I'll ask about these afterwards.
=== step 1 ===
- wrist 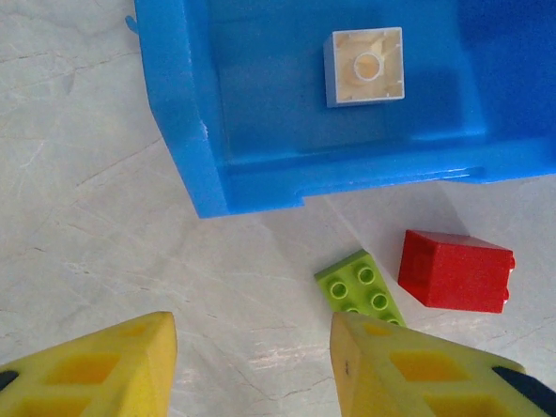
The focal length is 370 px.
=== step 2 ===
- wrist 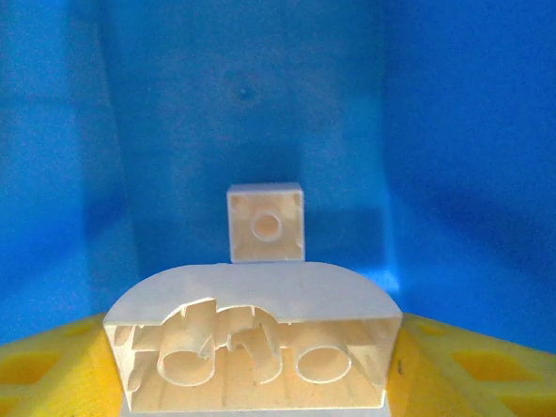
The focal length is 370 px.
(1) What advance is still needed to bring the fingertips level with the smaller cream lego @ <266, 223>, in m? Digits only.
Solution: 0.066
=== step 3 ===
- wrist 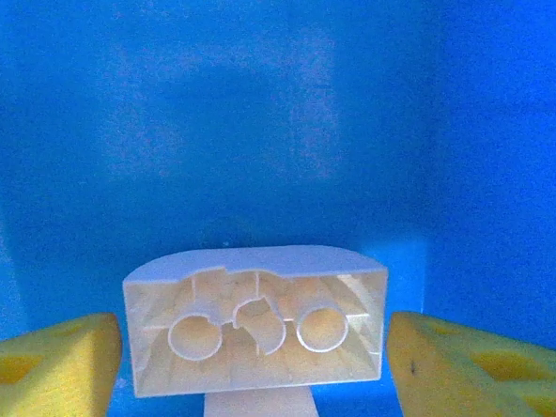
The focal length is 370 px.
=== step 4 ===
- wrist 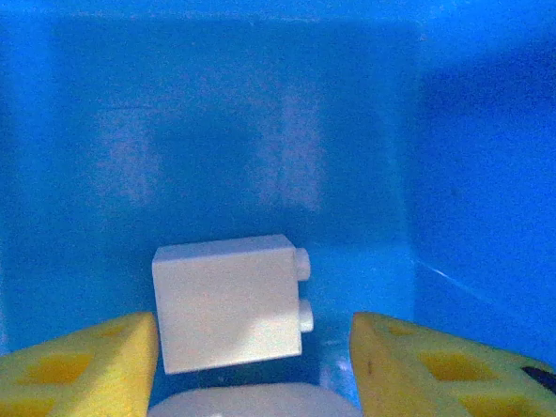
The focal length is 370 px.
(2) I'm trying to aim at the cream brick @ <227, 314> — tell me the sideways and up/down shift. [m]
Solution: 0.007 left; 0.001 up
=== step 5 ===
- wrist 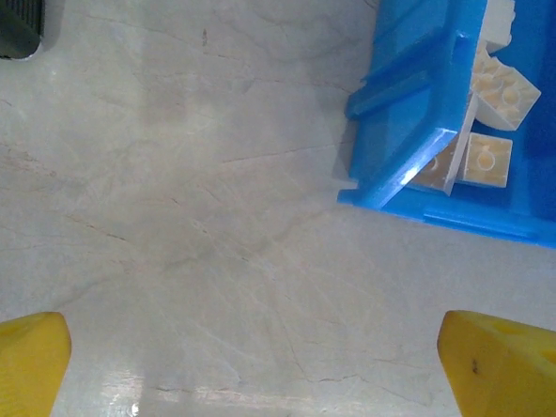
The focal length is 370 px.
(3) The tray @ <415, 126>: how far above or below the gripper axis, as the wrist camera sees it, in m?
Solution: 0.028 up
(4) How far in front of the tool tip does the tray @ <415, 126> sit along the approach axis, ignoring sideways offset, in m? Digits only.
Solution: 0.091
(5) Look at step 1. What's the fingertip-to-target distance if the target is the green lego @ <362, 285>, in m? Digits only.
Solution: 0.117
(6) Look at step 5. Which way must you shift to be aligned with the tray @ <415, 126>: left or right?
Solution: right
